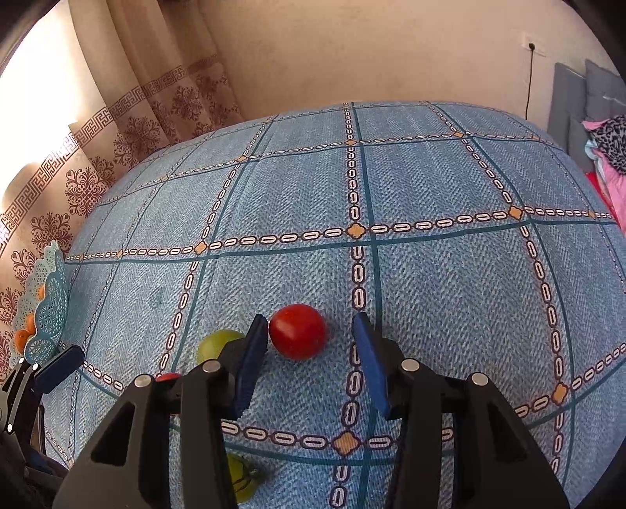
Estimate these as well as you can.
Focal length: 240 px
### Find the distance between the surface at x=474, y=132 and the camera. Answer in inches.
About 8 in

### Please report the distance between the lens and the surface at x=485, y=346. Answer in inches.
About 4 in

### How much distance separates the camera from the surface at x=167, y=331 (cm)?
About 15 cm

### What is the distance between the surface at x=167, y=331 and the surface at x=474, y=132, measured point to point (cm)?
About 36 cm

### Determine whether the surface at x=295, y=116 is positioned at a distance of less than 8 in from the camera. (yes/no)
No

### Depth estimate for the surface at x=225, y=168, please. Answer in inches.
About 10 in

